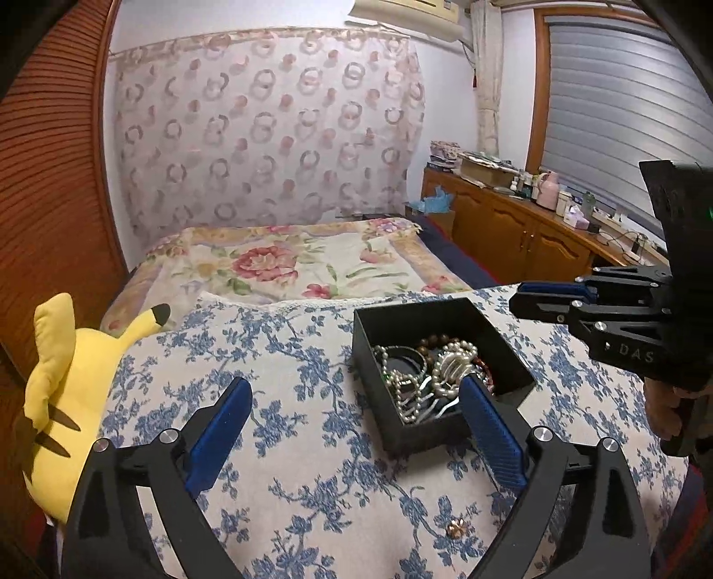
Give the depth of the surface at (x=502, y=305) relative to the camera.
The camera is 15.0 inches from the surface at (x=502, y=305).

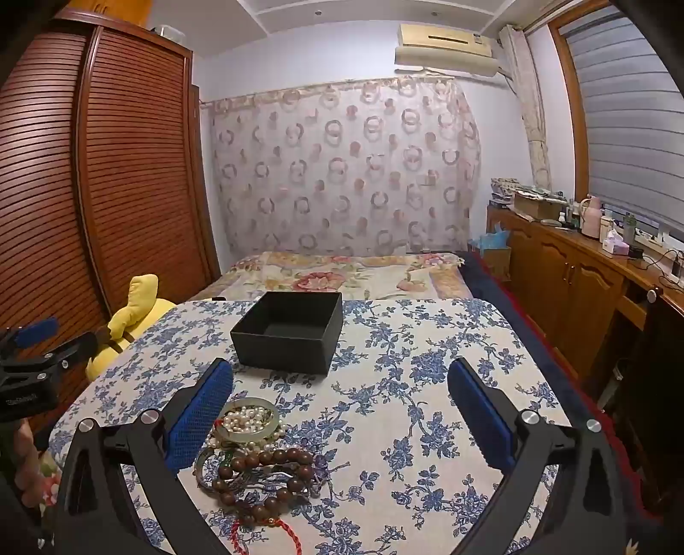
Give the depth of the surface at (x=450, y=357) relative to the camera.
The camera is 12.9 inches from the surface at (x=450, y=357).

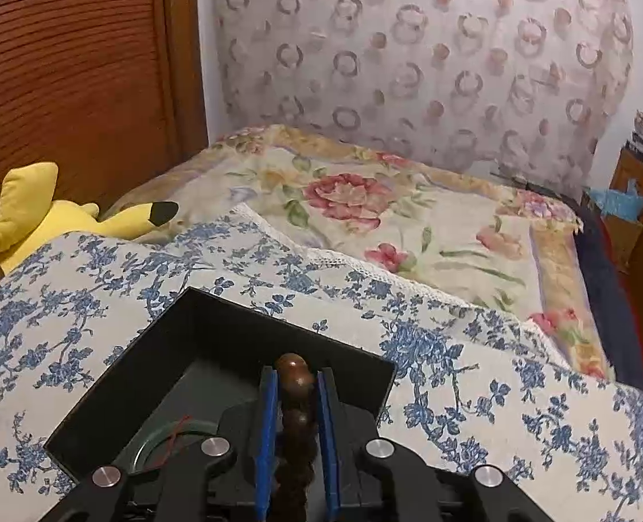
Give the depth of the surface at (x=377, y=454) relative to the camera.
The camera is 2.9 inches from the surface at (x=377, y=454).

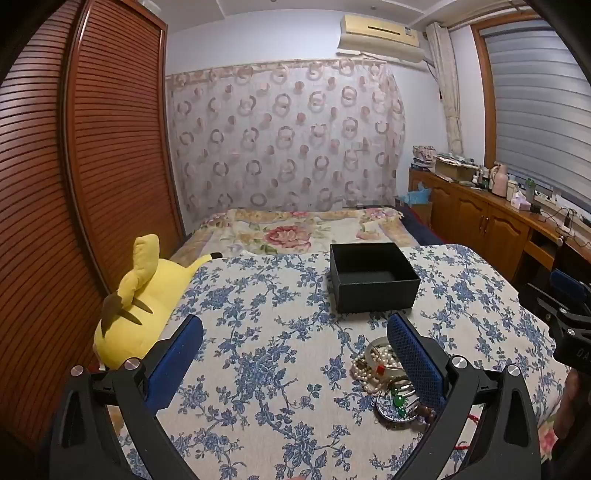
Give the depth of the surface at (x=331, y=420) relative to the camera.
The camera is 7.4 inches from the surface at (x=331, y=420).

